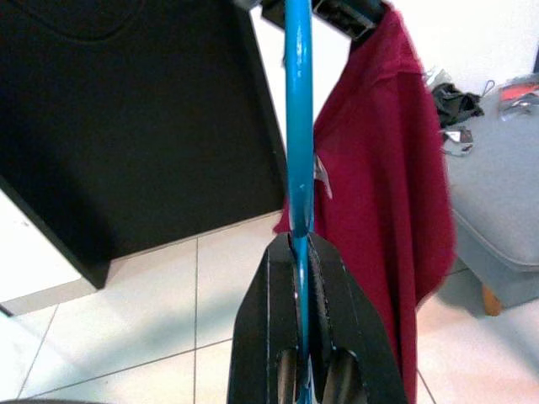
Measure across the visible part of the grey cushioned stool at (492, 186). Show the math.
Actual span ≈ 63.1 cm
Opposite edges: (492, 91), (492, 314)
Span in the image = 314 - 91 = 223 px
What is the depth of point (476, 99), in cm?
96.7
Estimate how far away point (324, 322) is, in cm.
7.0
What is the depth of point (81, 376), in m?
1.02
